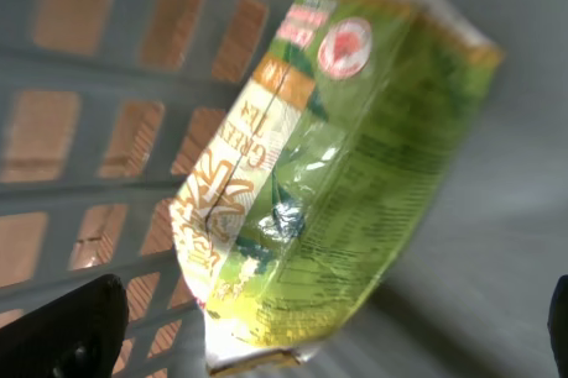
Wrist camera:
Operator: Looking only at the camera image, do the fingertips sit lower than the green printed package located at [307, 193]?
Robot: yes
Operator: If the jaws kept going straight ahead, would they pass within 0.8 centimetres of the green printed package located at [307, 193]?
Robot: no
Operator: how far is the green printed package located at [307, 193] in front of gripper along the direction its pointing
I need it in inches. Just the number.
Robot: 0.7
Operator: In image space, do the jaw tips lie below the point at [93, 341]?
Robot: no
